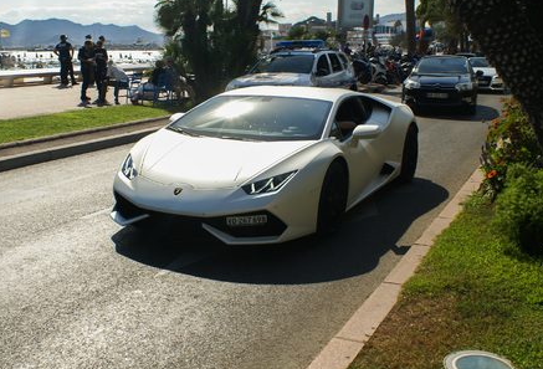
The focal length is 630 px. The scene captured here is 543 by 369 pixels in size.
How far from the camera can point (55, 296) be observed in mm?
4631

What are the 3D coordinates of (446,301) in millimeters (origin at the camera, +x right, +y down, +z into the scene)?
(1149, 768, 4249)

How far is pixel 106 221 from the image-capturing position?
659 cm

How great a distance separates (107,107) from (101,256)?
12499mm

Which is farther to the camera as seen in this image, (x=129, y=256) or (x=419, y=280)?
(x=129, y=256)

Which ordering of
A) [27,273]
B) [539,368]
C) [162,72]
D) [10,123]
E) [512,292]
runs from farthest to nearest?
[162,72] > [10,123] > [27,273] > [512,292] > [539,368]

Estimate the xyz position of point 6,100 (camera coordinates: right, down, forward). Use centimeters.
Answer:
(-845, -270, 1958)

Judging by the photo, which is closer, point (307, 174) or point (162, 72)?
point (307, 174)

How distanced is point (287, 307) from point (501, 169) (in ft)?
10.4

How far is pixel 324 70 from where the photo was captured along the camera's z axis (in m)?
15.7

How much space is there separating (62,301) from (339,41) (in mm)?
34999

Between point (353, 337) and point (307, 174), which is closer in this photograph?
point (353, 337)

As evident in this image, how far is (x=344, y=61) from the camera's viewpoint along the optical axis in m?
17.2

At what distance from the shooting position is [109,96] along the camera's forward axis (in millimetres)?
21804

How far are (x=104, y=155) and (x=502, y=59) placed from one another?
7.93 metres

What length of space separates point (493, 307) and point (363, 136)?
8.74 ft

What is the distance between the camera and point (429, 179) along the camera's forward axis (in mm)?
8851

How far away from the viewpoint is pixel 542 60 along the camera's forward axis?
14.8 feet

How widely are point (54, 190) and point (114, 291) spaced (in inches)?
153

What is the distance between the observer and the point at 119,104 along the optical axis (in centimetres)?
1834

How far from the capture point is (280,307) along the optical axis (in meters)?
4.53

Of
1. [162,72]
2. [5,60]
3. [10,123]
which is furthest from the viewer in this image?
[5,60]

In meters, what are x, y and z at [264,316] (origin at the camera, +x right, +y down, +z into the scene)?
(-0.05, 0.91, 4.37)
